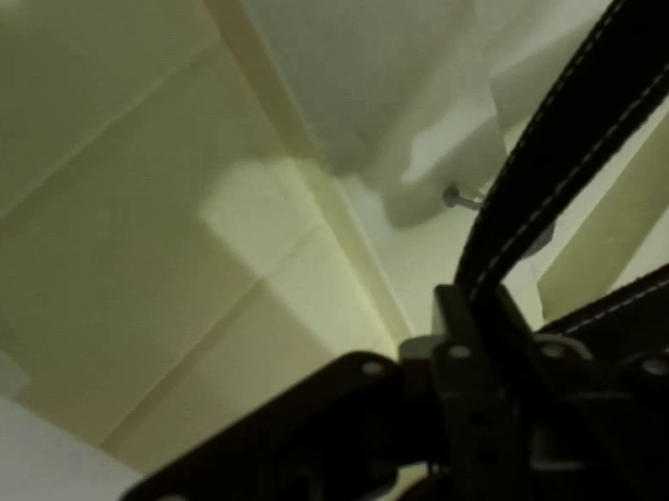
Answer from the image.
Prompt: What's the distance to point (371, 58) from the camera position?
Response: The camera sees point (371, 58) at a depth of 0.213 m.

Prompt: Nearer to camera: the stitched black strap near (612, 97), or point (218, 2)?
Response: Looking at the stitched black strap near (612, 97) and point (218, 2), what sits nearer the lens is the stitched black strap near (612, 97).

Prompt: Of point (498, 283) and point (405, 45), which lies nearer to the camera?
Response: For point (498, 283) versus point (405, 45), closer to the camera is point (498, 283).

